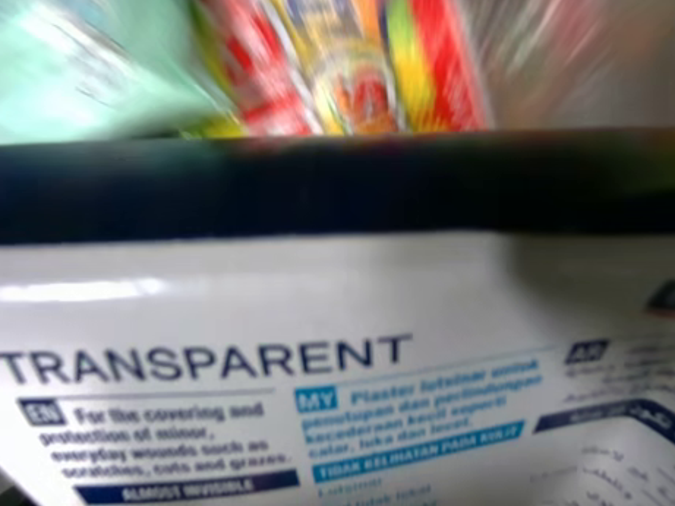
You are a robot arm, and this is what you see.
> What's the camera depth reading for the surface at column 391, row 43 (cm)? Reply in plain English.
Estimated at 11.2 cm.
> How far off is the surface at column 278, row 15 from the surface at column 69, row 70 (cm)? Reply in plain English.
That's roughly 5.1 cm.
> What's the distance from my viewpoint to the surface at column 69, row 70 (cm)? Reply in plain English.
Somewhere near 11.3 cm.
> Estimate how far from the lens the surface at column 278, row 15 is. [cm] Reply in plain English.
Estimated at 11.0 cm.
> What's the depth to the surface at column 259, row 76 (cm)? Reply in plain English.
It's 11.5 cm away.
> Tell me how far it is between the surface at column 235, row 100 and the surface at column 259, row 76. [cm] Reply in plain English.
Around 0.8 cm, point to point.
